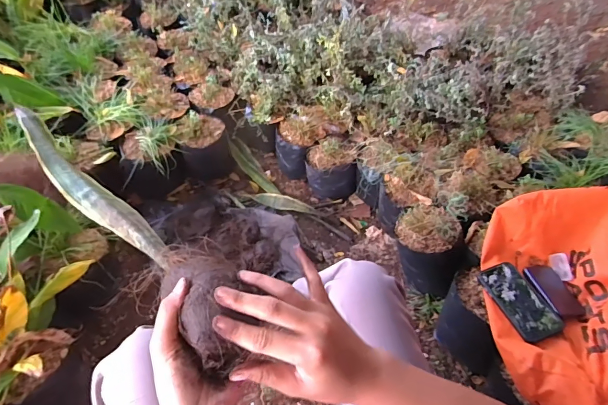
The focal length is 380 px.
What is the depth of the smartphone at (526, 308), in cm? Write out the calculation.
Edge pixels: (494, 266), (550, 338)
True span parallel to the image plane ~ 16.4 cm
Span in the image = sqrt((550 - 494)**2 + (338 - 266)**2) = 91 px
Depth = focal length * true span / span in the image = 380 * 16.4 / 91 = 68.5 cm
